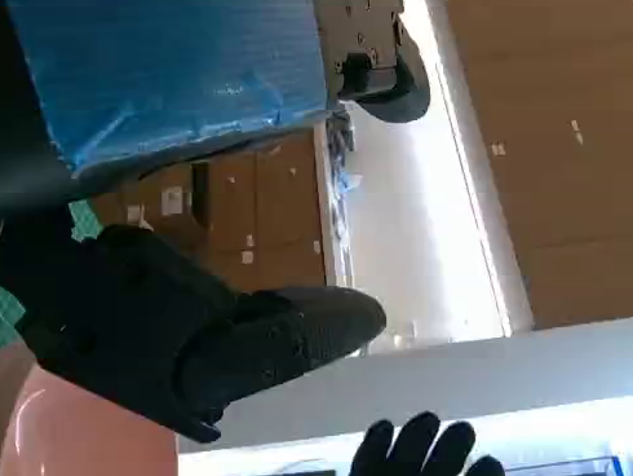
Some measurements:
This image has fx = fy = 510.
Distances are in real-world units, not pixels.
The distance separating point 591,27 and point 526,5 is roughly 0.32 m.
Between point 454,36 and point 197,211, the one that lies farther from the camera is point 454,36.
Between point 519,470 and point 526,5, the more distant from the lens is point 526,5.
From the look of it, point 632,205 is 1.80 m from the camera.
Between point 454,36 and point 588,295, the distance is 1.34 m.
